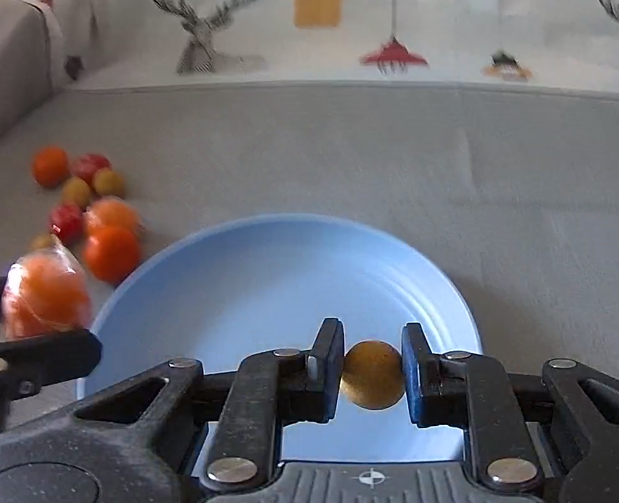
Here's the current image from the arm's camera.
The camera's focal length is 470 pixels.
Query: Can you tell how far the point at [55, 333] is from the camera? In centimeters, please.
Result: approx. 15.4 centimeters
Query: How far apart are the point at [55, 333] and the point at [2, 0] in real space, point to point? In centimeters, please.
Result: approx. 52.3 centimeters
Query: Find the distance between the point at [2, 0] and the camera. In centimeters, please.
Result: approx. 43.5 centimeters
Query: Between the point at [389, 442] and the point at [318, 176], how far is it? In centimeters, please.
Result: approx. 22.9 centimeters
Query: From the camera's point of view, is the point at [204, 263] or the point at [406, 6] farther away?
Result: the point at [406, 6]
